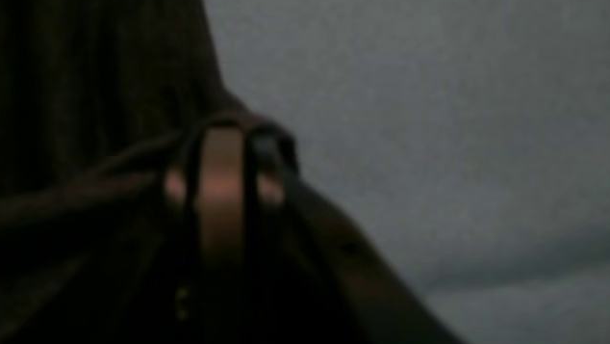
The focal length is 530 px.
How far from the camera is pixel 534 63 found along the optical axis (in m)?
0.164

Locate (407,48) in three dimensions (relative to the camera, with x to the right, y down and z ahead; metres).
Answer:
(0.030, -0.037, 0.165)

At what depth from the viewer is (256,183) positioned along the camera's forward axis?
0.097 meters

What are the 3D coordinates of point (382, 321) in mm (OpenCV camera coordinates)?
(9, 19, 67)

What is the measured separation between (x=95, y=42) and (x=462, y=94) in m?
0.107

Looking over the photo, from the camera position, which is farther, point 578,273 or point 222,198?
point 578,273

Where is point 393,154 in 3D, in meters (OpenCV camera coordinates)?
(0.025, -0.005, 0.158)

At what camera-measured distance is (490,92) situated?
0.533 feet

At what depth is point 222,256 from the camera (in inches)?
3.68

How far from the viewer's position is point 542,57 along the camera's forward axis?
16.5 cm

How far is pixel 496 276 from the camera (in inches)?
6.00

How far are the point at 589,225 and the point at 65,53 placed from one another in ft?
0.506

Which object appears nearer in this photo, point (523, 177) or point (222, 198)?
point (222, 198)

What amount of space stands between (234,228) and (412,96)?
87 mm

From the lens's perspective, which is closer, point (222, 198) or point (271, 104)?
point (222, 198)

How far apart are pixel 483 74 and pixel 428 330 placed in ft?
0.374

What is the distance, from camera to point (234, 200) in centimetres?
9.4

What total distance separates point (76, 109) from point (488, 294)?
12.5 centimetres

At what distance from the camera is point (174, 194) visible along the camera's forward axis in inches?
3.67

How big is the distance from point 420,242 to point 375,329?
91 mm

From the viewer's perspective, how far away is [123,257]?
0.078 m
